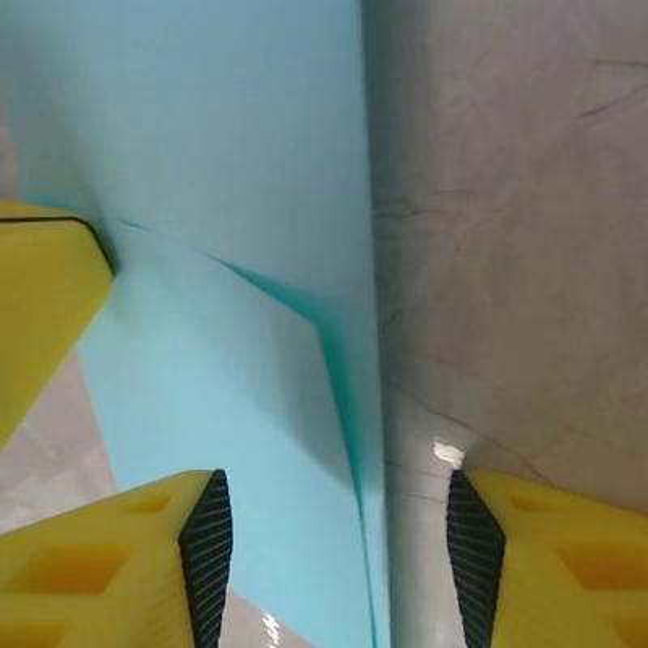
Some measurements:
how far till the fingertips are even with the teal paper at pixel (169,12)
Around 2.8 centimeters.
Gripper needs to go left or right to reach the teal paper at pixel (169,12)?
Left.
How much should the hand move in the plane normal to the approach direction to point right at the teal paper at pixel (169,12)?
Left 2.4 centimeters, then up 6.5 centimeters.
